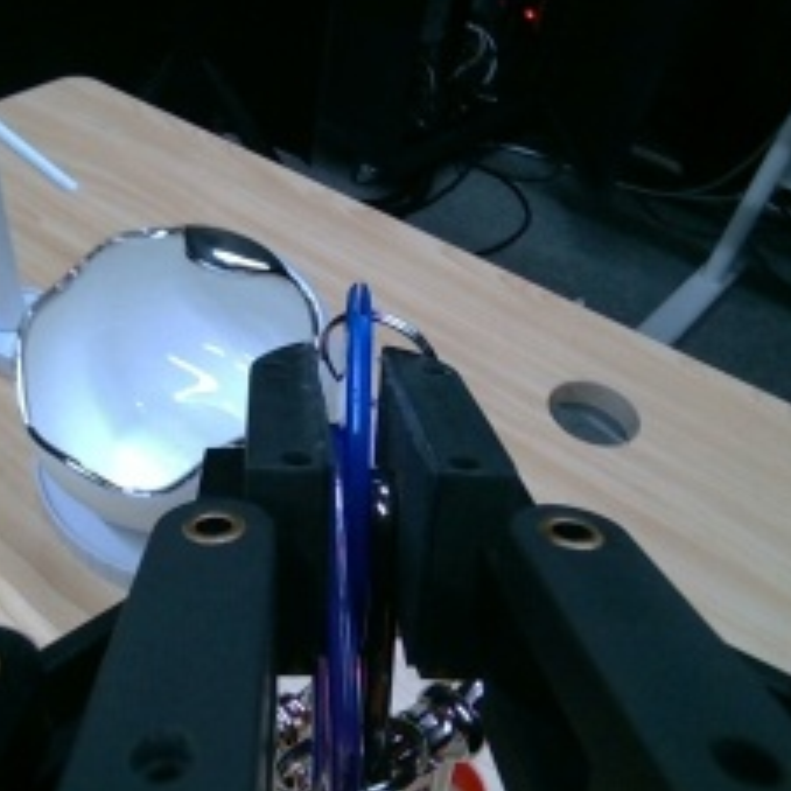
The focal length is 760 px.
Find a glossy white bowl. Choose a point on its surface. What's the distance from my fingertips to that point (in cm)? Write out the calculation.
Where the fingertips would meet: at (345, 429), depth: about 11.2 cm
Glossy white bowl: at (145, 334), depth: about 37.2 cm
Ahead = object depth - fingertip depth = 37.2 - 11.2 = 26.0 cm
Right of the fingertips: about -7.7 cm
Down from the fingertips: about -3.1 cm
Straight-line distance = sqrt(ahead^2 + right^2 + down^2) = sqrt(26.0^2 + (-7.7)^2 + (-3.1)^2) = 27.3 cm
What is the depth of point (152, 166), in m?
0.58
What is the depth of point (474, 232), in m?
1.73
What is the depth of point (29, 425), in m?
0.30
